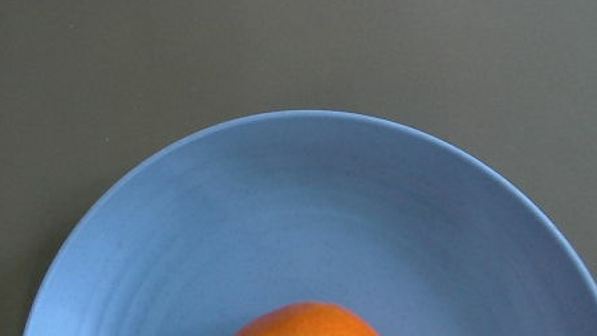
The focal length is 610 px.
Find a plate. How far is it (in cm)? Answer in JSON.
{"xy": [262, 213], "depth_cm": 25.3}
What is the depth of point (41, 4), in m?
0.294
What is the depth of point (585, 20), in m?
0.256
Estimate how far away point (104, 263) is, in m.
0.243
